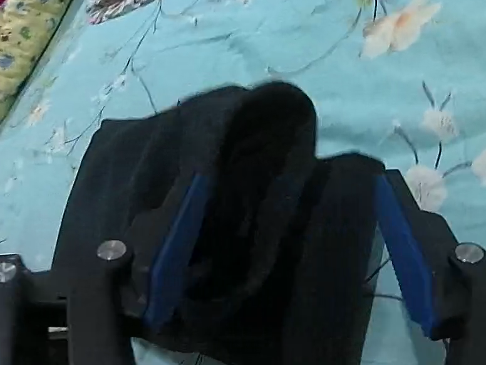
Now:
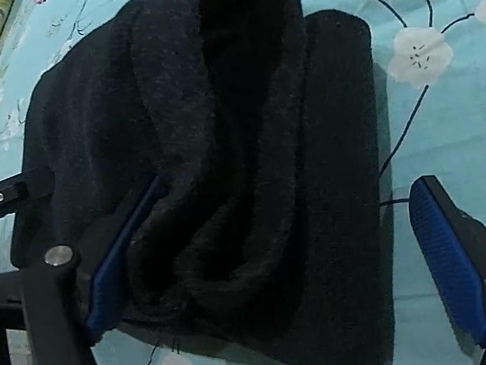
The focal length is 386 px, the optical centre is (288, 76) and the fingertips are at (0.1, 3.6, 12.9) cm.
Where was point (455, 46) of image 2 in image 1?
[450, 189]
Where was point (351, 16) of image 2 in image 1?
[369, 158]
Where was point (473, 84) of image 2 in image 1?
[457, 222]
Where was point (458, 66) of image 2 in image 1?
[448, 206]
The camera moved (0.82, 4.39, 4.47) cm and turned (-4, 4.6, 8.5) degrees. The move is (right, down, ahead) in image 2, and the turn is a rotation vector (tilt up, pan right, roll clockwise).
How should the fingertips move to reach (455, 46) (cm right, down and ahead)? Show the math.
In image 1: (450, 189)
Lens distortion: too large to triangulate
Estimated depth ≈ 14.0 cm
Right of the camera ≈ 6.5 cm
Down from the camera ≈ -1.2 cm
Offset = (right, down, depth) − fingertips = (6.5, -1.2, 14.0) − (0.1, 3.6, 12.9) = (6.4, -4.8, 1.1) cm
Would closing now pinch that exact spot? no
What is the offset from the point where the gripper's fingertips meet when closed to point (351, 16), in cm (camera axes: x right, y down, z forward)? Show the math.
In image 1: (369, 158)
Lens distortion: small
With the camera's turn undone = (369, 158) rotated by (4, -4.6, -8.5) degrees = (345, 119)
Shift in y = 119 − 16 = 103 px
Pixels from centre = 119 − 76 = 43 px
Depth = (focal length × move down − pixels from centre × move ahead) / shift = (386 × 4.39 − 43 × 4.47) / 103 = (1694.54 − 192.21) / 103 = 1502.33 / 103 = 14.6 cm
Right of the camera = (x − centre x) × depth / focal length = (351 − 288) × 14.6 / 386 = 2.4 cm
Down from the camera = (y − centre y) × depth / focal length = (16 − 76) × 14.6 / 386 = -2.3 cm
Offset = (right, down, depth) − fingertips = (2.4, -2.3, 14.6) − (0.1, 3.6, 12.9) = (2.3, -5.9, 1.7) cm
Would closing now pinch that exact spot? no
